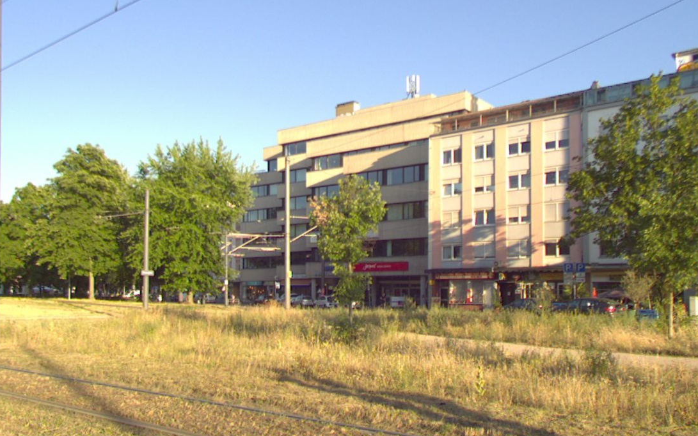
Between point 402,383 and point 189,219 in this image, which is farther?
point 189,219

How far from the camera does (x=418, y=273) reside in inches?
2707

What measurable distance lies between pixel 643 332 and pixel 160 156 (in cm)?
5241

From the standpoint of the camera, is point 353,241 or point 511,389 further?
point 353,241

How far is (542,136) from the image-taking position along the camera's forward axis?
56.3 m

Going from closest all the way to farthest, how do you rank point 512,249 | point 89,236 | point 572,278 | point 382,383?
1. point 382,383
2. point 572,278
3. point 512,249
4. point 89,236

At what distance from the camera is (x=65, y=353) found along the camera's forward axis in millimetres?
15654

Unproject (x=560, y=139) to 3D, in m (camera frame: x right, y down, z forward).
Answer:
(17.55, -6.27, 55.44)

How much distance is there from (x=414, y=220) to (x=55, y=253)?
3789cm

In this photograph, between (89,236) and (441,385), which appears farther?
(89,236)

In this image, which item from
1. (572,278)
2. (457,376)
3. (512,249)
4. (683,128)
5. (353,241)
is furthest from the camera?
(512,249)

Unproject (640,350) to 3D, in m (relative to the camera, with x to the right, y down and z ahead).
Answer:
(7.37, 3.30, 16.56)

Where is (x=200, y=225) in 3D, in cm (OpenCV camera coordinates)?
(-1407, 69, 5956)

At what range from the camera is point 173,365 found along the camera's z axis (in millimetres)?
12871

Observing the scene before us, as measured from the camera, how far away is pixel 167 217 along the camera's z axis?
59.0m

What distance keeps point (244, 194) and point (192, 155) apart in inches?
250

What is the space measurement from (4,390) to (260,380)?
4.11 meters

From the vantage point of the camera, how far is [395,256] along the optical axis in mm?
80195

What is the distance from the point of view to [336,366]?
43.8ft

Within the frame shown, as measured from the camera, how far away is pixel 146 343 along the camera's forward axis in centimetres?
1815

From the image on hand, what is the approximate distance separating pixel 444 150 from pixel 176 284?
93.4 feet

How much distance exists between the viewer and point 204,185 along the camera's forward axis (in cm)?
6314

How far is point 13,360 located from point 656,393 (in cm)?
1272
